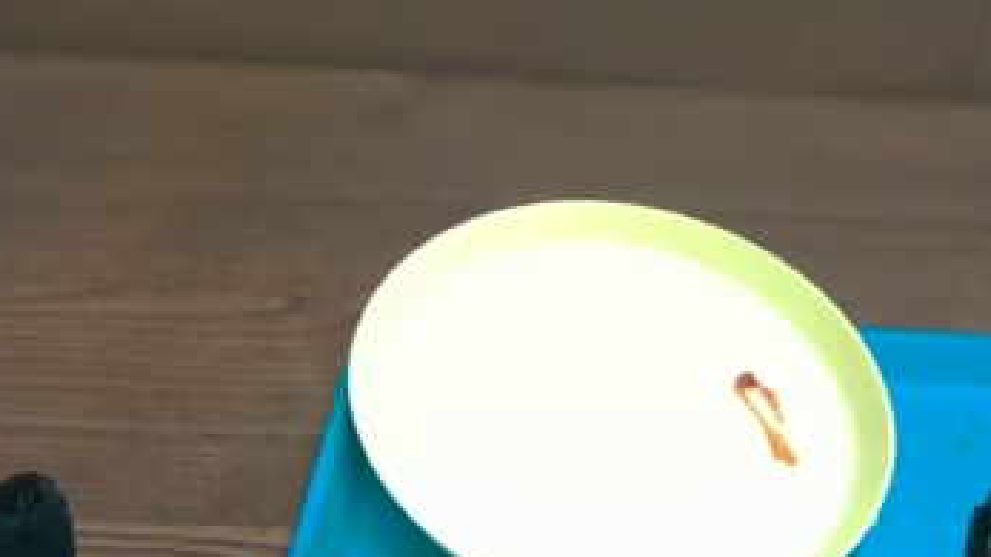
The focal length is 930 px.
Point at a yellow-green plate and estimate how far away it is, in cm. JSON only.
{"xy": [586, 438], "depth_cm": 32.4}
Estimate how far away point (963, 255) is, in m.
0.456
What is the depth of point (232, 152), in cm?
49.7
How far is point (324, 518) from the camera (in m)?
0.281
